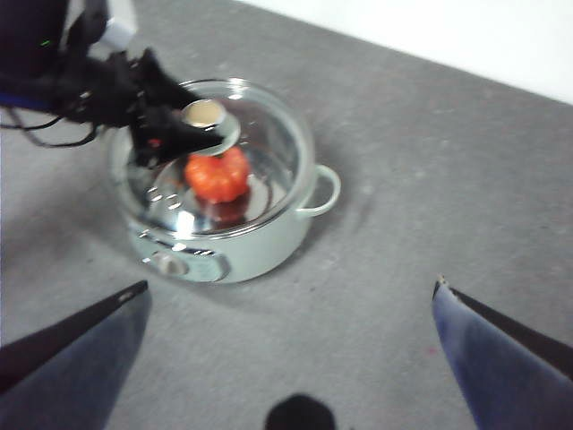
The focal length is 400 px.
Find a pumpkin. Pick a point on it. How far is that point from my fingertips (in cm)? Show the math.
Where the fingertips would meet: pixel (293, 291), depth ~ 13.4 cm
Pumpkin: pixel (217, 175), depth ~ 49.3 cm
Ahead = object depth - fingertip depth = 49.3 - 13.4 = 35.9 cm
Right of the fingertips ~ -9.3 cm
Down from the fingertips ~ -7.3 cm
Straight-line distance = sqrt(ahead**2 + right**2 + down**2) = sqrt(35.9**2 + (-9.3)**2 + (-7.3)**2) = 37.8 cm
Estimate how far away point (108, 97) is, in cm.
36.7
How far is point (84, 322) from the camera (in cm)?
9.7
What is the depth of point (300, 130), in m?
0.495
